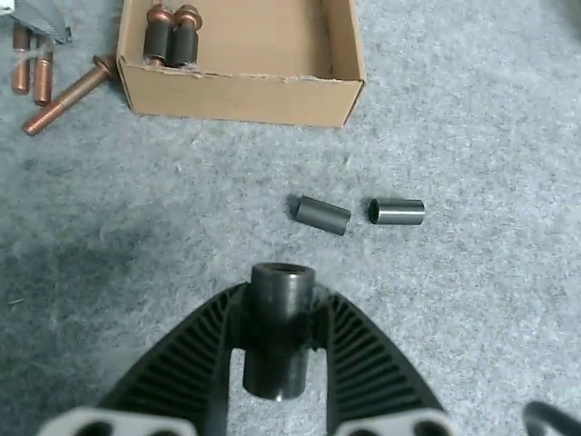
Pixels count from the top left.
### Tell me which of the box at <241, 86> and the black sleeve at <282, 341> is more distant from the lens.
the box

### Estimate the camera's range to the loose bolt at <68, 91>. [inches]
approx. 10.5 in

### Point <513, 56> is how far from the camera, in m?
approx. 0.397 m

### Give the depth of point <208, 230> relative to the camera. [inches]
approx. 10.2 in

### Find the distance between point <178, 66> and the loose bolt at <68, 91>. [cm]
approx. 7.3 cm

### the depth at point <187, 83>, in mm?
approx. 255 mm

